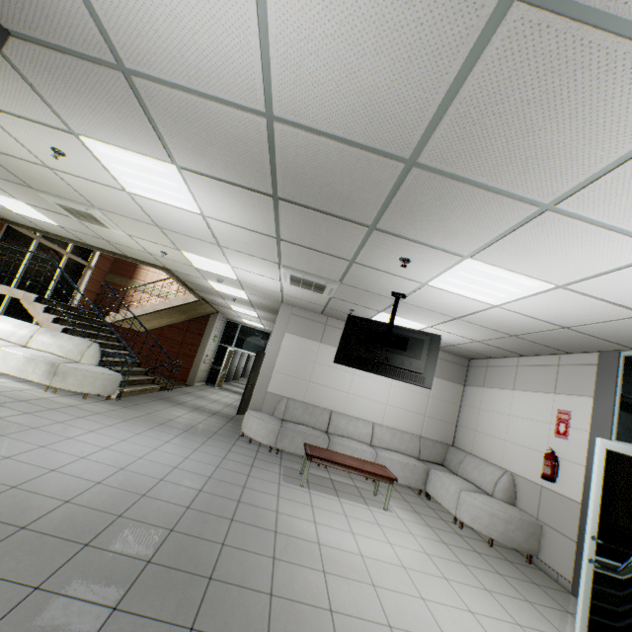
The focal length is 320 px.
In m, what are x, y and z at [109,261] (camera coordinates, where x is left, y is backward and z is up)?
(8.81, -13.46, 2.33)

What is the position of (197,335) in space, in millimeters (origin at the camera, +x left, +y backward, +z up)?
(5059, -13547, -826)

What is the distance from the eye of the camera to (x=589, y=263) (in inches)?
106

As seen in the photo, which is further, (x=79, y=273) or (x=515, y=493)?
(x=79, y=273)

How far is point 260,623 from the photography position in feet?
7.25

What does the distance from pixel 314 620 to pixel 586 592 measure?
291 centimetres

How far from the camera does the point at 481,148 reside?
1.89 metres

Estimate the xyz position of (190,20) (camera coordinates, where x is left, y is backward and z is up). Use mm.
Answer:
(652, -1637, 1532)

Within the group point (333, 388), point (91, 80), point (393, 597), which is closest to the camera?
point (91, 80)

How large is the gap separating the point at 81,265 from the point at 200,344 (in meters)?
5.38

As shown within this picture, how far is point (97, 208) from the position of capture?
16.3 feet

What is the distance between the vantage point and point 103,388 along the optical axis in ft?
22.0

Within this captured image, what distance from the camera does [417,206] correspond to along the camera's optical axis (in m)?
2.61

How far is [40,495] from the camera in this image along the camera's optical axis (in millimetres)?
2922

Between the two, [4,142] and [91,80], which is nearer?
[91,80]

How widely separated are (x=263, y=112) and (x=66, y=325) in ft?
27.8

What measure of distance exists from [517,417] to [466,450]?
1.73m

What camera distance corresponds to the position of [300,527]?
3762 mm

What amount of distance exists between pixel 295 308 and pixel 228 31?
21.4ft

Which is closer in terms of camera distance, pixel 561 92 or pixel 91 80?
pixel 561 92

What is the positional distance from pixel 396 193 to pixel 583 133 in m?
1.16

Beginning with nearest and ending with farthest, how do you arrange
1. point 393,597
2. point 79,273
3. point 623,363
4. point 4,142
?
point 393,597
point 4,142
point 623,363
point 79,273

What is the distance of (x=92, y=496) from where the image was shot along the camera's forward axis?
3.15 meters
